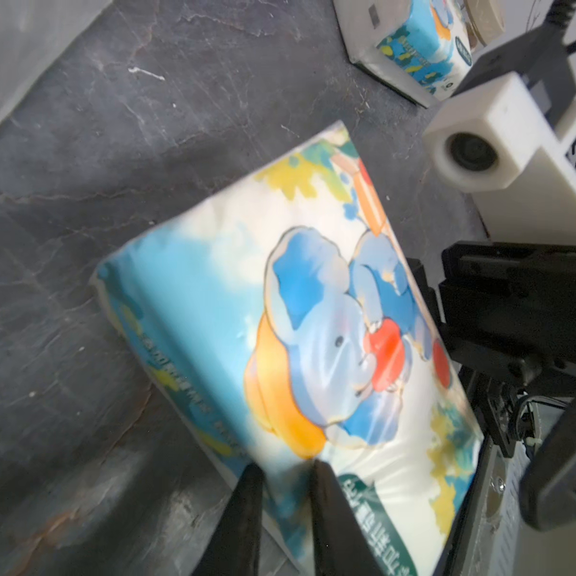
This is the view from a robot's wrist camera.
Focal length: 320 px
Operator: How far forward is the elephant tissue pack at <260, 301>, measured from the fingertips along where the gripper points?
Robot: 0.4 inches
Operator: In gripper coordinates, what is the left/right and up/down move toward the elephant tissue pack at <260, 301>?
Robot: left 0.3 inches, up 1.9 inches
